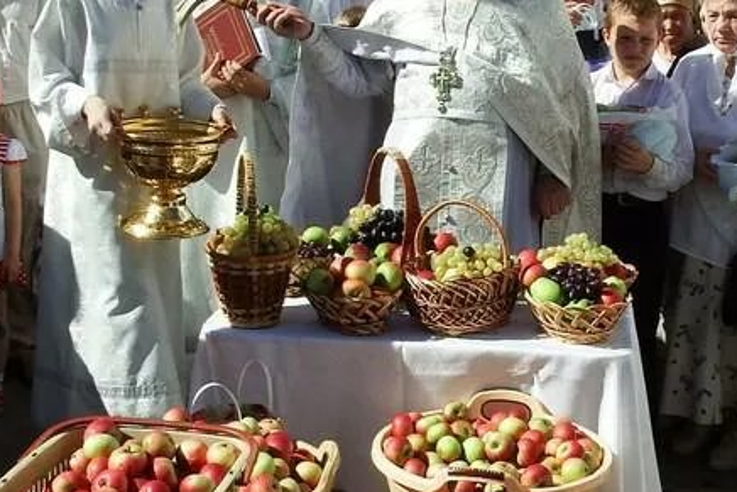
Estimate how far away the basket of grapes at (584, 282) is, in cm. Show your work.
Edge pixels: (518, 277), (636, 277)
Actual span ≈ 31.6 cm
Span in the image = 636 - 518 = 118 px
Focal length ≈ 1300 px
Depth = focal length * actual span / span in the image = 1300 * 31.6 / 118 = 348.1 cm
